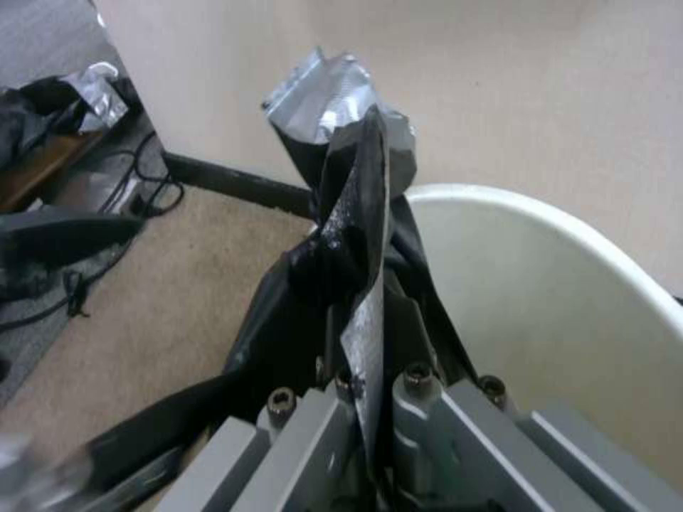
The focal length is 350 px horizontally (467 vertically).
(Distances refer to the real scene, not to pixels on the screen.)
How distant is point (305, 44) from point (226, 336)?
1.102ft

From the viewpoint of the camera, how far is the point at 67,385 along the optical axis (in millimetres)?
527

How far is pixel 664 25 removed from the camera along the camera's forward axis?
0.291 m

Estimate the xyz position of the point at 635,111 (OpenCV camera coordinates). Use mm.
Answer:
(285, -106, 337)

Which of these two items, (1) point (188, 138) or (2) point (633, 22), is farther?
(1) point (188, 138)

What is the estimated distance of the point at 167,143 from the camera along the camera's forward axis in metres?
0.698

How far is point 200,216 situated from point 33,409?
1.096 ft

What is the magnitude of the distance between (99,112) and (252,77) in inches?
18.23

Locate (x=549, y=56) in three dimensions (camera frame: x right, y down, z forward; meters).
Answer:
(0.201, -0.146, 0.337)

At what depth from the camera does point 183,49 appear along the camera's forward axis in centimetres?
52.0

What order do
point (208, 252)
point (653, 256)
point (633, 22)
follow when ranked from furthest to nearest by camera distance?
point (208, 252) > point (653, 256) > point (633, 22)

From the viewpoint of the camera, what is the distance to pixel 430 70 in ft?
1.286

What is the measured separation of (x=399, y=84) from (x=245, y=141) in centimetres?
29.2

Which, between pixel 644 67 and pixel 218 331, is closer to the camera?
pixel 644 67

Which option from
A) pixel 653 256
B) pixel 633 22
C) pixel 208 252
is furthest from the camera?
pixel 208 252

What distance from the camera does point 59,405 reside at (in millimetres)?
512

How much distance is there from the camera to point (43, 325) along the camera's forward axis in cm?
58.1

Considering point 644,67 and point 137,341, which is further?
point 137,341

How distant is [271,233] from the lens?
620 mm

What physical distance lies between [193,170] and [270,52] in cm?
31.9

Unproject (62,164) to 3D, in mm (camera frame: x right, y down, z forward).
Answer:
(-567, -140, 699)

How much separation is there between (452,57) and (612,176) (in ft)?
0.676

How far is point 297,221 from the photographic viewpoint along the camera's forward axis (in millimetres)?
627
